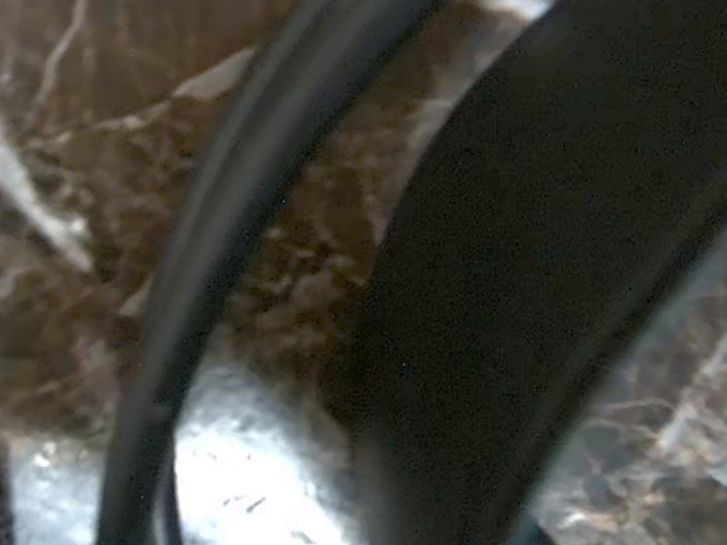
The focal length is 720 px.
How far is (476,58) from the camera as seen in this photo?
95 millimetres

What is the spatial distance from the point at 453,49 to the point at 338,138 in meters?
0.018

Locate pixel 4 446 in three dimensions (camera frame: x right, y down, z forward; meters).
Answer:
(-0.048, 0.022, 0.094)

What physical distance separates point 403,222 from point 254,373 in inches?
1.12

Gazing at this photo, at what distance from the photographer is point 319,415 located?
0.108m

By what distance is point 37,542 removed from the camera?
0.101 m

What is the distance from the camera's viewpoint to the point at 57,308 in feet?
0.292

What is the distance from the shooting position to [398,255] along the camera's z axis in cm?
9.5

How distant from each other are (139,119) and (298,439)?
1.95 inches

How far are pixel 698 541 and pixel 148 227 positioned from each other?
0.351 feet

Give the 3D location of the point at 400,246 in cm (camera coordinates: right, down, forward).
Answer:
(0.4, -0.4, 9.6)

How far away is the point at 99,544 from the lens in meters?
0.101

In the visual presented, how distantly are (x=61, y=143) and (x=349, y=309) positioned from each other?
44 millimetres

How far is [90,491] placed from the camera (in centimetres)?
10.1

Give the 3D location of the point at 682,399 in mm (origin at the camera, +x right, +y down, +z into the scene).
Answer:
(48, 17, 128)

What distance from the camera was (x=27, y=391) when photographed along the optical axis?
0.302 ft

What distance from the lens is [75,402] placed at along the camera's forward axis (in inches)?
3.73
